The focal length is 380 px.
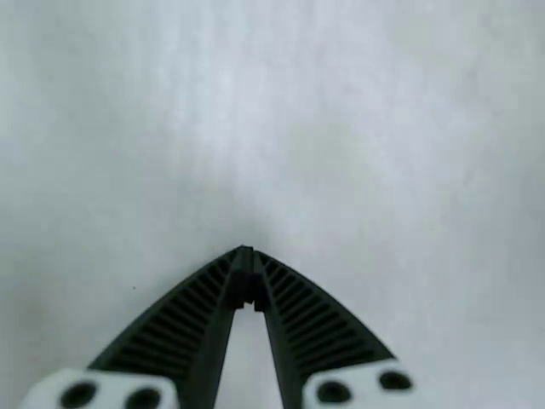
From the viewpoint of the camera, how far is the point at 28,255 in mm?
138

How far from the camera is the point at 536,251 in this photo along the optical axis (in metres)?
0.119

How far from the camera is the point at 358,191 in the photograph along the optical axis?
4.85 inches

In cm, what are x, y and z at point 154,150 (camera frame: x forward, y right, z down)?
(12.8, -3.9, -1.8)

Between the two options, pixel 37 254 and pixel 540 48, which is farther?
pixel 37 254

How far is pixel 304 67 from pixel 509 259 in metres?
0.088

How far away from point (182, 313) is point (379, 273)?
2.53 inches

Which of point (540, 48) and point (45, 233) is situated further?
point (45, 233)

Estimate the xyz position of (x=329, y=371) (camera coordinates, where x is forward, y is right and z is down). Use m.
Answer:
(0.080, 0.012, 0.035)

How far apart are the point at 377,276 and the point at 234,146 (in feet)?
0.207

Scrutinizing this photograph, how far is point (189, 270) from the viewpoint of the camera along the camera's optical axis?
132 mm

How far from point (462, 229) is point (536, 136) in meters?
0.035

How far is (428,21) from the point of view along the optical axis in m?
0.115

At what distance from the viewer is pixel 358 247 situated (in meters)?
0.125

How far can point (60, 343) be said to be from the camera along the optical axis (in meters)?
0.141

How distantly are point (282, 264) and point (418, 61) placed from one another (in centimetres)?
7.4

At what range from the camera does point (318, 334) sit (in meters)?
0.091

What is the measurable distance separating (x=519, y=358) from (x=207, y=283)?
103 millimetres

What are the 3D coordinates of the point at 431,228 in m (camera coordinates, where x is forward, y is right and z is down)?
(0.122, 0.050, 0.008)

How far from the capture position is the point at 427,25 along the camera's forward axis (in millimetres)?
116
